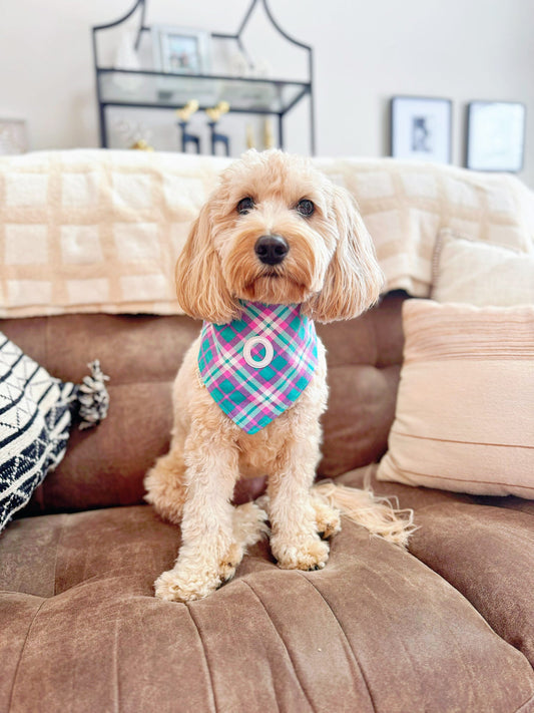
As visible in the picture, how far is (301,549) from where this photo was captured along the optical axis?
123 cm

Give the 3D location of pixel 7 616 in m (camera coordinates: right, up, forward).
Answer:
(-0.51, -0.51, 0.97)

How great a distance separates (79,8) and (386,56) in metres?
2.07

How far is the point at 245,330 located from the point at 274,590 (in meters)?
0.58

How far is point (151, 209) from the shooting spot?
1673 mm

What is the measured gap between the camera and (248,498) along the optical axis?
158 centimetres

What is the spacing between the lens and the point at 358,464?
5.76 ft

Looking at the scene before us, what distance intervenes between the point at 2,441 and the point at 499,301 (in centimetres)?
147

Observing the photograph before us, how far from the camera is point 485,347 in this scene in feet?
4.55

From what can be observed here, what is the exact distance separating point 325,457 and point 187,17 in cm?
296

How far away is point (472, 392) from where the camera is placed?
1.37 m

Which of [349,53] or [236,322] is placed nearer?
[236,322]

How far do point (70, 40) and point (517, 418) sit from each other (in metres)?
3.32

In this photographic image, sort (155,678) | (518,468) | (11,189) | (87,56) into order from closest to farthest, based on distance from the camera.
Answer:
1. (155,678)
2. (518,468)
3. (11,189)
4. (87,56)

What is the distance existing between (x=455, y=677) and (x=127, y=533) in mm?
856

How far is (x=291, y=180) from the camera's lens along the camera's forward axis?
44.3 inches

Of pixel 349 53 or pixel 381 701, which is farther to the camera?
pixel 349 53

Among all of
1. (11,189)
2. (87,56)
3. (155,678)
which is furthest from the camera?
(87,56)

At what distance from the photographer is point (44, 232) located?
1.60m

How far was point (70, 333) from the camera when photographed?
164 centimetres

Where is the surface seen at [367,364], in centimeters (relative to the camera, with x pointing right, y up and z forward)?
(37, -3, 183)

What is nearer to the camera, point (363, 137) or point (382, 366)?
point (382, 366)

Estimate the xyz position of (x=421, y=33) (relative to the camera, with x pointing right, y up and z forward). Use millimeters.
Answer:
(1116, 2333, 3566)
